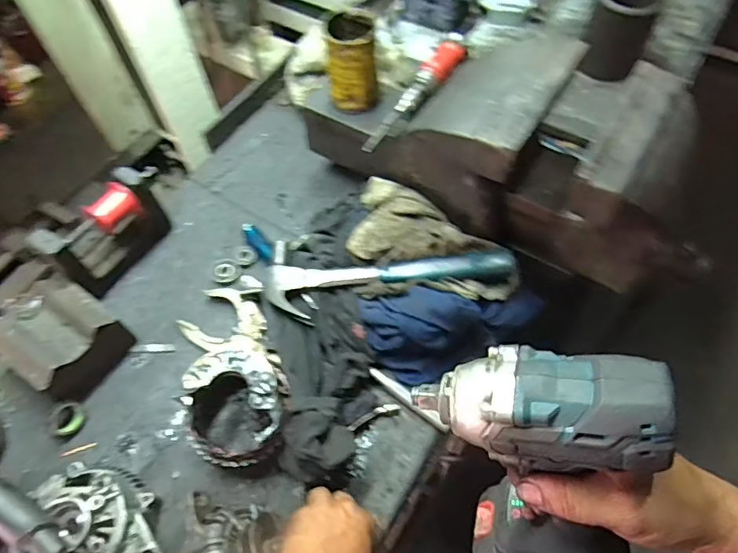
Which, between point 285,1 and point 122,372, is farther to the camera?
point 285,1

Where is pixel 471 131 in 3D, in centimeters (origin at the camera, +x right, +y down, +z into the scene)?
(11.0, -15.5, 53.6)

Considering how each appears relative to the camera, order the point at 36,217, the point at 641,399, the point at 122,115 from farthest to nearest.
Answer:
the point at 122,115 → the point at 36,217 → the point at 641,399

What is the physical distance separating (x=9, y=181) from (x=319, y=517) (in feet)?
7.477

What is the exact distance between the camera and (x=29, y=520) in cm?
39.1

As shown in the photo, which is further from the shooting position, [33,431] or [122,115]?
[122,115]

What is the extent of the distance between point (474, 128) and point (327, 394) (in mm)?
358

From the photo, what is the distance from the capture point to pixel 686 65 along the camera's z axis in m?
0.908

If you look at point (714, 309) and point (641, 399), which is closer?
point (641, 399)

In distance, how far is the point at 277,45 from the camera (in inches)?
43.47

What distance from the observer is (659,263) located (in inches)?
24.63

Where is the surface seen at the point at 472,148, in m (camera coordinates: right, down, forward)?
(0.112, -0.139, 0.543)

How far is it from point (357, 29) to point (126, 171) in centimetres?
36.5

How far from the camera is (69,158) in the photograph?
2.177 metres

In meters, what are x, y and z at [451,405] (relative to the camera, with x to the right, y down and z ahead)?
(0.050, 0.079, 0.308)

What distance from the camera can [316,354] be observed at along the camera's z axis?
660 mm

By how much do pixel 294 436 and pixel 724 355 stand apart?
155.4cm

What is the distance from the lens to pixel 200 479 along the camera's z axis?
0.623m

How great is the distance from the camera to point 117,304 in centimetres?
74.1

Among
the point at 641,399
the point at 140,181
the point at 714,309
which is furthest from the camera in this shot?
the point at 714,309

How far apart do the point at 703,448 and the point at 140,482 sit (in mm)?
1681

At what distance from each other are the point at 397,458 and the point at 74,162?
2.184 m

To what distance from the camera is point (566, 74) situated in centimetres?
56.1
